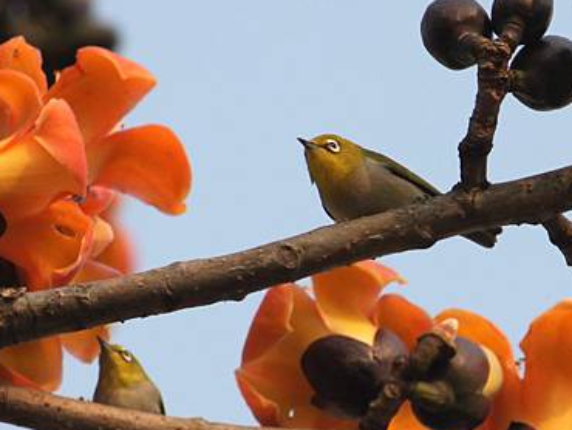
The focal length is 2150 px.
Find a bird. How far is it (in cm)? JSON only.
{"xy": [367, 181], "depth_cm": 101.2}
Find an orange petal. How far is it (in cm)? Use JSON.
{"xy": [566, 373], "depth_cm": 118.3}
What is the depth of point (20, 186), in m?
1.05
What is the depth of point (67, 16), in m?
1.40
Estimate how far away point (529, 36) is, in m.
0.98
